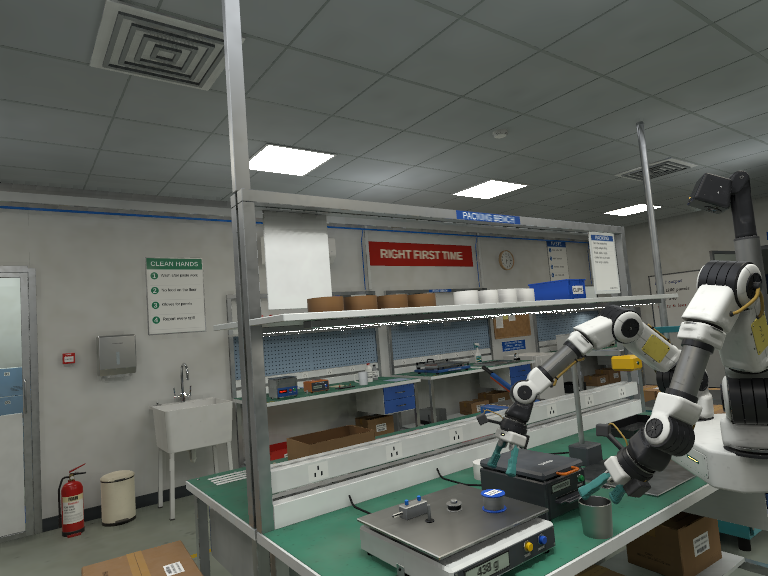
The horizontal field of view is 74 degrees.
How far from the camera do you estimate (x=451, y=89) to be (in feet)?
10.192

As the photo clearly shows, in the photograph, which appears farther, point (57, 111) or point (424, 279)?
point (424, 279)

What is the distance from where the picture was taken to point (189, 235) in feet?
16.184

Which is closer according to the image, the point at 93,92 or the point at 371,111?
the point at 93,92

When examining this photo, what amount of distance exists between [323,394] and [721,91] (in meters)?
3.911

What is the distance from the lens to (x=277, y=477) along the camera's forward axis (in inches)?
59.86

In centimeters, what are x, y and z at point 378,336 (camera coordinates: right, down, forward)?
(-6.6, 57.8, 605.9)

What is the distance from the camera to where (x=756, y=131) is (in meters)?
4.341

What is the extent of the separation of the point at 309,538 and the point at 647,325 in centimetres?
108.1

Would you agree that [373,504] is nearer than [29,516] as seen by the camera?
Yes

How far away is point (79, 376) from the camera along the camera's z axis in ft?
14.014

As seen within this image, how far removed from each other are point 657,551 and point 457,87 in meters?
2.643

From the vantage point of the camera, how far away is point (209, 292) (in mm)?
4985

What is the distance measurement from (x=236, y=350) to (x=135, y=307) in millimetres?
1012

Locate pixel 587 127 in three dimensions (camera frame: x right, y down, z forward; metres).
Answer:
(1.573, -1.240, 3.929)

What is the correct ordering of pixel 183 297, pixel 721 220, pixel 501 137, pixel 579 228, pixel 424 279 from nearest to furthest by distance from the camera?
pixel 579 228 → pixel 501 137 → pixel 183 297 → pixel 424 279 → pixel 721 220

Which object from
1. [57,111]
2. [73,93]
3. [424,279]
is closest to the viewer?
[73,93]

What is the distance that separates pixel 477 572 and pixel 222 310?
4390 mm

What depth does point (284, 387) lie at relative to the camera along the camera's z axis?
4.639m

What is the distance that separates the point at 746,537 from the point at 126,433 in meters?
4.537

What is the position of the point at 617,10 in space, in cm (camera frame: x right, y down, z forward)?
(111.4, -132.4, 242.5)

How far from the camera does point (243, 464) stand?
4913 millimetres

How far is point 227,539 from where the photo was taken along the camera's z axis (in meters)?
1.944
